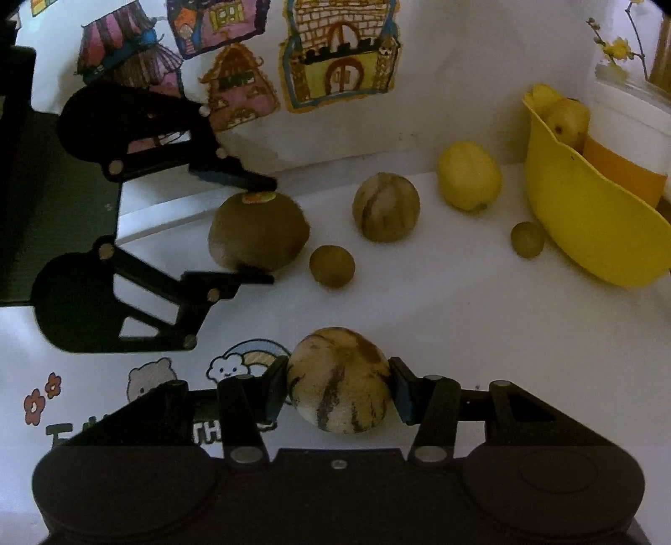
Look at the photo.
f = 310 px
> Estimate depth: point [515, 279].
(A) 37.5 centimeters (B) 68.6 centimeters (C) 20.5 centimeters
C
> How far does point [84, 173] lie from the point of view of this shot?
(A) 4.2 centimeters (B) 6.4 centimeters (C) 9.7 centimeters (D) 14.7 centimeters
C
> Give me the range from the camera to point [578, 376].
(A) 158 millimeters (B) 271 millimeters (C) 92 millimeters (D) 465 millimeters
A
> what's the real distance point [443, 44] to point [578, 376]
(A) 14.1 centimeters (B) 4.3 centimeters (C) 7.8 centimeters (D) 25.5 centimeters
D
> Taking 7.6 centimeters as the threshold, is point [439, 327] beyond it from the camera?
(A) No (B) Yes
B
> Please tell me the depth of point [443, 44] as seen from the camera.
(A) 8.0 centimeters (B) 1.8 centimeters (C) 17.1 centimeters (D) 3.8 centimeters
C
